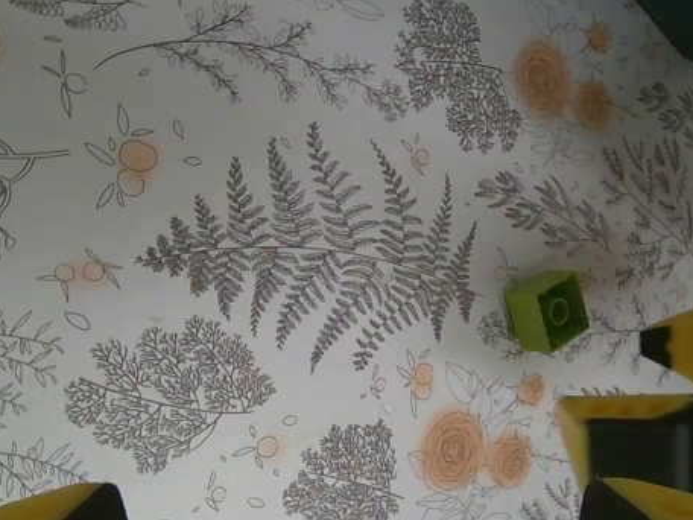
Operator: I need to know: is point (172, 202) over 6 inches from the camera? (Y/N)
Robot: Y
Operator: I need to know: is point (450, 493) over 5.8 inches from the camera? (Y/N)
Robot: Y
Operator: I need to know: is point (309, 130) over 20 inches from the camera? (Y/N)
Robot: N
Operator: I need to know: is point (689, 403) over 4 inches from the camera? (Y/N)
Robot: Y
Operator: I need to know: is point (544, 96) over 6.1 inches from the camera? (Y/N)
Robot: Y
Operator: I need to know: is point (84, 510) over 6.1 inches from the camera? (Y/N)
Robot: N
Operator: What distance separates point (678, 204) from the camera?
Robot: 14.8 inches
